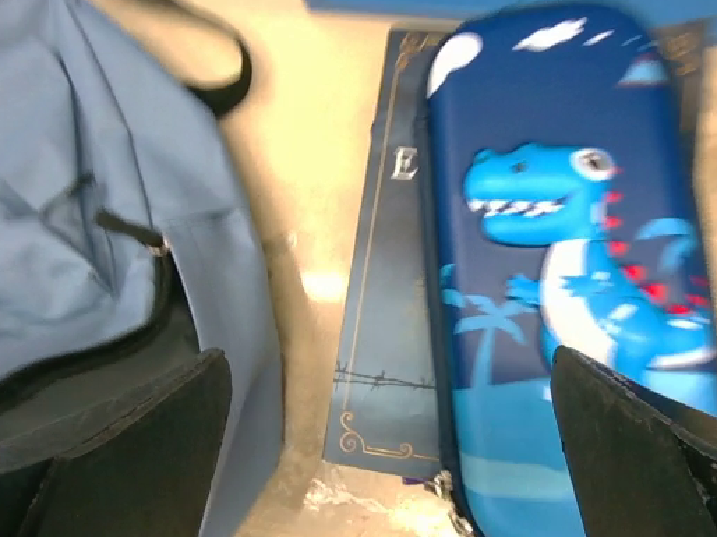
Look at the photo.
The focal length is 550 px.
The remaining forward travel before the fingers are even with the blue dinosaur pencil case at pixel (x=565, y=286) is 2 in.
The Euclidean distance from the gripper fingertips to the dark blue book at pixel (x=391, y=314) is 4 in.
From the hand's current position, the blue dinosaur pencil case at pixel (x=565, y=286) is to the right.
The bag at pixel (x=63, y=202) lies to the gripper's left.
